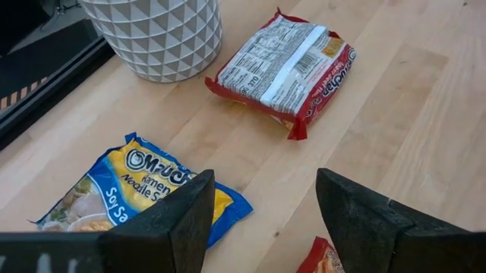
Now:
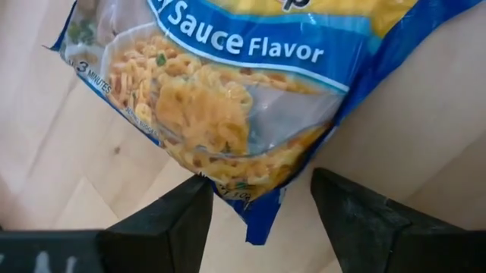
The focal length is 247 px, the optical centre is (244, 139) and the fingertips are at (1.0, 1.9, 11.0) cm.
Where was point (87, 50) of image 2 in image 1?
[59, 225]
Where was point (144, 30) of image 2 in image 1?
[98, 216]
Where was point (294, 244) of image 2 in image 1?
out of view
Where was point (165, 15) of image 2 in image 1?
[112, 211]
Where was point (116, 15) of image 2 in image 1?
[82, 207]
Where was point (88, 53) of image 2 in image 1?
[59, 226]
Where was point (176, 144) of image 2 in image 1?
out of view
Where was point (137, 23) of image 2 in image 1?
[95, 212]
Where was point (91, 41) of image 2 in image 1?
[63, 220]
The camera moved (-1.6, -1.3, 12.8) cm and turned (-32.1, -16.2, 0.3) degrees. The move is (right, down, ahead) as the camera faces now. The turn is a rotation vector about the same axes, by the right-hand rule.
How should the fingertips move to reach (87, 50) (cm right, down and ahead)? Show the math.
In image 1: (59, 225)
Lens distortion: small
Corrected for the turn = (59, 225) rotated by (32.1, 16.2, -0.3) degrees = (155, 80)
Parallax in x = 155 - 87 = 68 px
Pixels from centre = 155 - 244 = -89 px
Depth = (focal length * move right - pixels from centre * move ahead) / parallax = (247 * (-1.6) - (-89) * 12.8) / 68 = (-395.2 - (-1139.2)) / 68 = 744 / 68 = 10.9 cm
Right of the camera = (x - centre x) * depth / focal length = (87 - 244) * 10.9 / 247 = -6.9 cm
Down from the camera = (y - centre y) * depth / focal length = (50 - 139) * 10.9 / 247 = -3.9 cm
From the fingertips = (right, down, depth) - fingertips = (-6.9, -3.9, 10.9) - (1.0, 1.9, 11.0) = (-7.9, -5.8, -0.1) cm
If I closed now, would that point be between the fingertips? no
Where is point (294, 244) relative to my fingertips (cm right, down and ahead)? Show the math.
In image 1: out of view, so can't triangulate
Depth: about 11.1 cm
Right of the camera = (x - centre x) * depth / focal length = (294 - 244) * 11.1 / 247 = 2.2 cm
Down from the camera = (y - centre y) * depth / focal length = (244 - 139) * 11.1 / 247 = 4.7 cm
From the fingertips = (right, down, depth) - fingertips = (2.2, 4.7, 11.1) - (1.0, 1.9, 11.0) = (1.2, 2.8, 0.1) cm
If I closed now, would that point be between the fingertips? no
